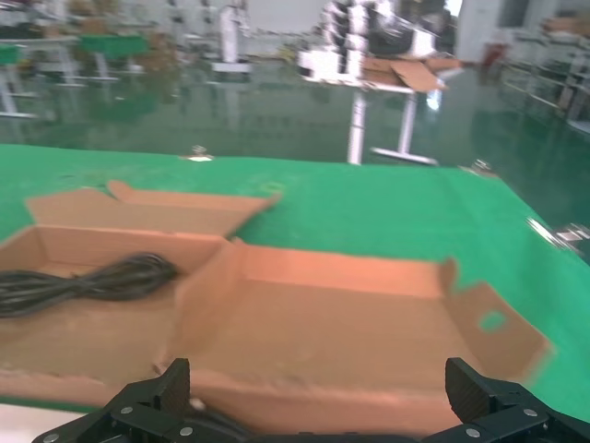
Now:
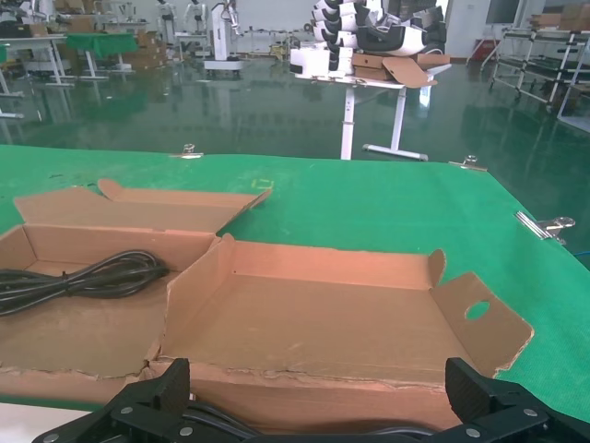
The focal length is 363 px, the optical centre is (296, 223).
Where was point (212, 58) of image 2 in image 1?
[221, 60]
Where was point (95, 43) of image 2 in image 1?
[106, 45]
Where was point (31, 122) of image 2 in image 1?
[43, 122]
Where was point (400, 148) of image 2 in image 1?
[409, 152]
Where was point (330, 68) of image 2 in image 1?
[339, 71]
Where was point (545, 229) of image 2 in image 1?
[557, 236]
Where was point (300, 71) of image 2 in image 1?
[308, 74]
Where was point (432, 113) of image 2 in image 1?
[442, 117]
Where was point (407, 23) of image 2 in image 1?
[416, 27]
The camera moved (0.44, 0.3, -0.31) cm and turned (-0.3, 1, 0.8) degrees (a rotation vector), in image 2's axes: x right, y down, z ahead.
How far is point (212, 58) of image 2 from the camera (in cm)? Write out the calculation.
Same point in image 1: (221, 60)
Lens distortion: small
Corrected for the turn = (221, 60) rotated by (0.3, -1, -0.8) degrees = (212, 58)
Parallax in x = 212 - 212 = 0 px, too small to triangulate
Depth by eye ≈ 474.6 cm
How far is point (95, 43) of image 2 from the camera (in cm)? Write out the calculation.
Same point in image 1: (106, 45)
Lens distortion: small
Corrected for the turn = (106, 45) rotated by (0.3, -1, -0.8) degrees = (95, 44)
Parallax in y = 44 - 43 = 1 px, too small to triangulate
Depth by eye ≈ 461.5 cm
